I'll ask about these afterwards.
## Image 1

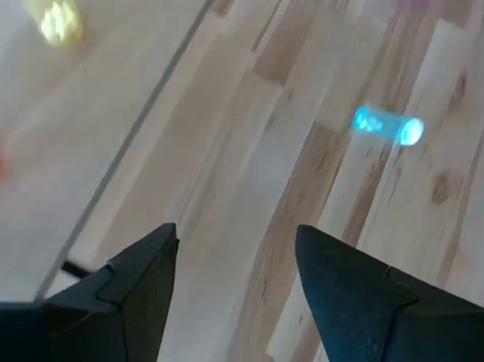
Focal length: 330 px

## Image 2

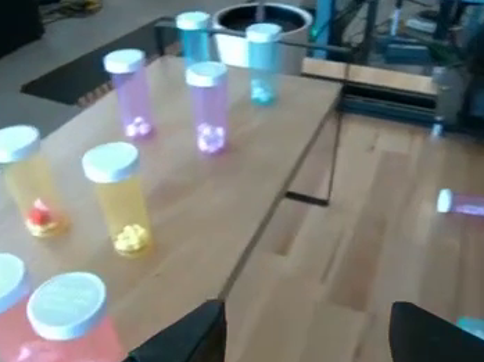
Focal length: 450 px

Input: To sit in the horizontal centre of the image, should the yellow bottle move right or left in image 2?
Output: right
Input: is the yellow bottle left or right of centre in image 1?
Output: left
